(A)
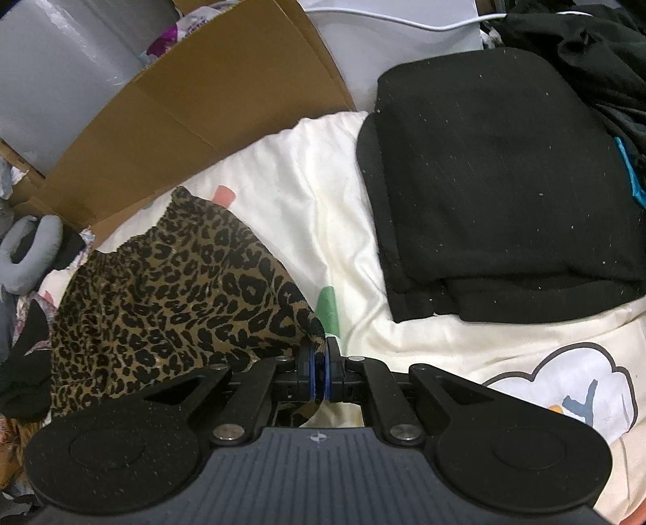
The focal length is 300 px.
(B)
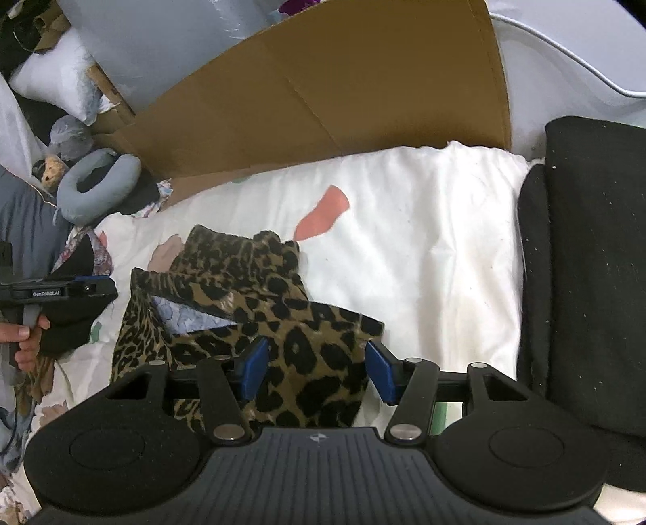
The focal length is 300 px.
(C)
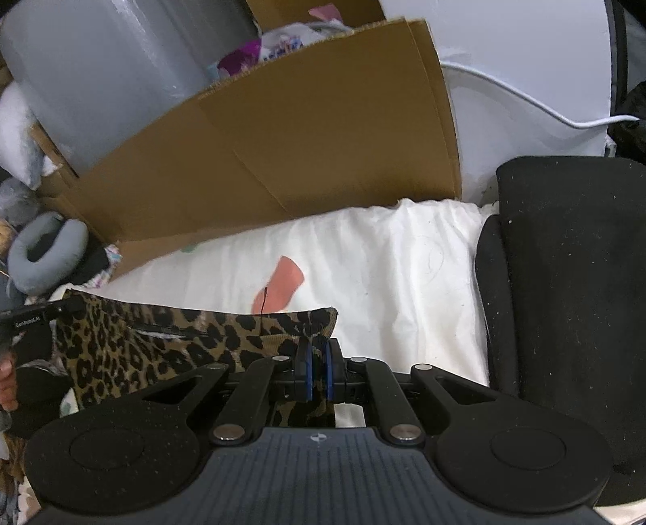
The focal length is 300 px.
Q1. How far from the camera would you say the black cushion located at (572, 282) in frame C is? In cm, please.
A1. Close to 15.1 centimeters.

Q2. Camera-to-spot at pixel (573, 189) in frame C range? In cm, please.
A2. Approximately 18.2 centimeters.

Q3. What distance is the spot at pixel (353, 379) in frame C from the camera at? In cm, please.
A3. Roughly 9.5 centimeters.

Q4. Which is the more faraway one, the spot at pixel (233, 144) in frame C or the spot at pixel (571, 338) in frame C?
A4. The spot at pixel (233, 144) in frame C sits farther back.

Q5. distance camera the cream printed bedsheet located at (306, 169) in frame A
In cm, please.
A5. 29.5 centimeters.

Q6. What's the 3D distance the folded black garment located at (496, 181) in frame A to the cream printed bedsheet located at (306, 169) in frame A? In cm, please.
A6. Just about 18.5 centimeters.

